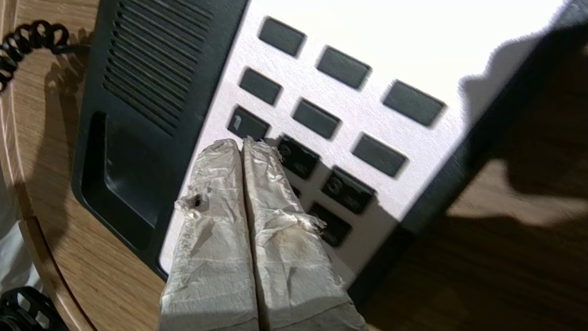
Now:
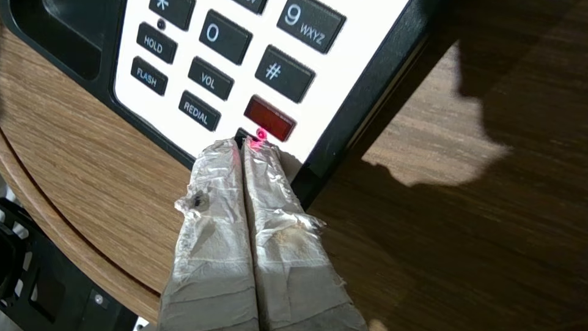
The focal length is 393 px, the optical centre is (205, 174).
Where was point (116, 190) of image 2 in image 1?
[150, 320]
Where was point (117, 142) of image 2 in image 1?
[154, 283]
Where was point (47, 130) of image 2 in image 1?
[93, 262]
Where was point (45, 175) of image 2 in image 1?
[87, 297]
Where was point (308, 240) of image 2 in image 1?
on the gripper
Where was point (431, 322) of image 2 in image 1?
out of view
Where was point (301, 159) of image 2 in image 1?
out of view
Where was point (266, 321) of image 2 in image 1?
on the gripper
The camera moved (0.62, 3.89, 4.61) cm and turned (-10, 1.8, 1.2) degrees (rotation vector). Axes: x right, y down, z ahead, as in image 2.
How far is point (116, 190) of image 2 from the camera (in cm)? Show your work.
Same point in image 1: (150, 320)
Lens distortion: small
With the camera's turn undone = (150, 320) rotated by (10, -1.8, -1.2) degrees = (142, 248)
Shift in y = 248 - 190 = 58 px
Pixels from centre = 248 - 174 = 74 px
Depth = (focal length · move down - pixels from centre · move ahead) / shift = (393 · 3.89 - 74 · 4.61) / 58 = (1528.77 - 341.14) / 58 = 1187.63 / 58 = 20.5 cm
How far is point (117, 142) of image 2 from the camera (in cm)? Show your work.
Same point in image 1: (154, 283)
Lens distortion: small
With the camera's turn undone = (154, 283) rotated by (10, -1.8, -1.2) degrees = (145, 213)
Shift in y = 213 - 142 = 71 px
Pixels from centre = 213 - 174 = 39 px
Depth = (focal length · move down - pixels from centre · move ahead) / shift = (393 · 3.89 - 39 · 4.61) / 71 = (1528.77 - 179.79) / 71 = 1348.98 / 71 = 19.0 cm
